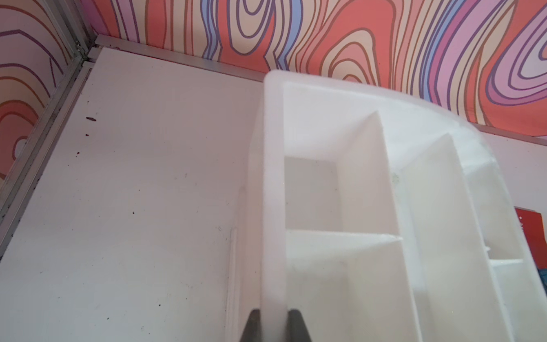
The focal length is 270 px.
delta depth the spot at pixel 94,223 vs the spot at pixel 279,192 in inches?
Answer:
8.9 in
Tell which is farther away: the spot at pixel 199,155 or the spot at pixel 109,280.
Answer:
the spot at pixel 199,155
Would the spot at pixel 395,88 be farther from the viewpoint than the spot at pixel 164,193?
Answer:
yes
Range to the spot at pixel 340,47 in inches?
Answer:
17.8 in
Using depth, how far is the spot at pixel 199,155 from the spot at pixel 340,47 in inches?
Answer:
11.1 in
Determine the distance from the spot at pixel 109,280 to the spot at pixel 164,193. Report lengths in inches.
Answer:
4.4 in
